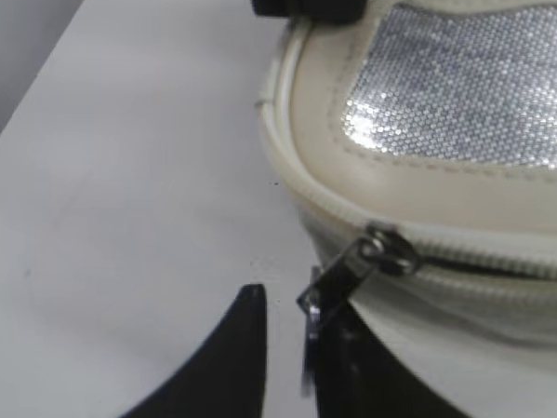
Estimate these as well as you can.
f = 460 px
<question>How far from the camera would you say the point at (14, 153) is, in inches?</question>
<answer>12.6 in or so.</answer>
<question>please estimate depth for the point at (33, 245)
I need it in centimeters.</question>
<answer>Roughly 28.4 cm.</answer>
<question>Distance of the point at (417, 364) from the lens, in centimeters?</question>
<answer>About 20.2 cm.</answer>
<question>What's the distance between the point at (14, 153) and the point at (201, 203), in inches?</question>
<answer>It comes to 6.0 in.</answer>
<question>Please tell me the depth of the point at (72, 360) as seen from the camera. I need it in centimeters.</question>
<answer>I'd say 24.8 cm.</answer>
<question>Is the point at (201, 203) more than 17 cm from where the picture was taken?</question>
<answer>Yes</answer>
